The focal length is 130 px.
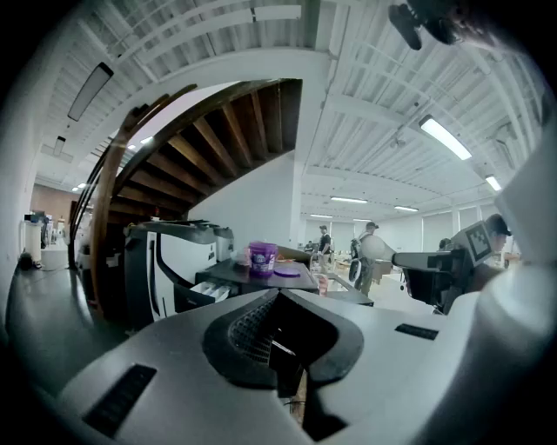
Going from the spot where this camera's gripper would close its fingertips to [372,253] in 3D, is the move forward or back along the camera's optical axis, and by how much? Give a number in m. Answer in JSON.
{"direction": "forward", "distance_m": 0.101}

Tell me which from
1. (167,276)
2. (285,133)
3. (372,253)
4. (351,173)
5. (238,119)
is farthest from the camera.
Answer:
(351,173)

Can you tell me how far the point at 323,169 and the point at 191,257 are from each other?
9.405 ft

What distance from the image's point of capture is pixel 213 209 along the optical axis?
2.024 meters

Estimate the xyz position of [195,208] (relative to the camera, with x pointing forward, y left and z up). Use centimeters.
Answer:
(203.0, 139.0, 26.8)

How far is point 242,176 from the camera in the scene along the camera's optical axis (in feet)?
6.705

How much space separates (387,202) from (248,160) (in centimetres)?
467.9

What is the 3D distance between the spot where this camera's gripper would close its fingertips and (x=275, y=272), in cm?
67.0

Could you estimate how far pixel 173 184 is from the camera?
146.3 cm

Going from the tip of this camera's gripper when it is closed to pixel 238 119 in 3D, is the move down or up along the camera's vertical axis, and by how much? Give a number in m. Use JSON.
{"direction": "up", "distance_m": 1.174}

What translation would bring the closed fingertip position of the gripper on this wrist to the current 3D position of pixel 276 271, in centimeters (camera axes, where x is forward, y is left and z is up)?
(63.3, 1.1, -22.8)

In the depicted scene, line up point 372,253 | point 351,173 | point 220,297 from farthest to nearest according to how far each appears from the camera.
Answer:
point 351,173
point 220,297
point 372,253

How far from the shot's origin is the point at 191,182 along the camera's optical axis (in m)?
1.556

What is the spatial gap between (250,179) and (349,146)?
1778 millimetres

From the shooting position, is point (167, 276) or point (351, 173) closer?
point (167, 276)

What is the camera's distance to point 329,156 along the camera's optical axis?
89.70 inches

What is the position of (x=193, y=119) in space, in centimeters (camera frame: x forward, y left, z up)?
(80.8, 68.8, 86.7)

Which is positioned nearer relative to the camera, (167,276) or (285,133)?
(167,276)

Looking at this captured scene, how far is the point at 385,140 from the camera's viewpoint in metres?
1.499

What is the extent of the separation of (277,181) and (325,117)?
1.140 metres

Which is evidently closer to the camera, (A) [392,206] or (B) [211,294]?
(B) [211,294]

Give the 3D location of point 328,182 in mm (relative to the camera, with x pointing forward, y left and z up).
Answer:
(3253, -1362, 1082)

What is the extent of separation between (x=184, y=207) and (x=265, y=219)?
1.436 metres

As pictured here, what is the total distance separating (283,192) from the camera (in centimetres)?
205.8

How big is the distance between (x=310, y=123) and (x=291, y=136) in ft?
1.681

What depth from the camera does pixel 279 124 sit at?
1.395 m

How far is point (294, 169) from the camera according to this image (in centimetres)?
215.2
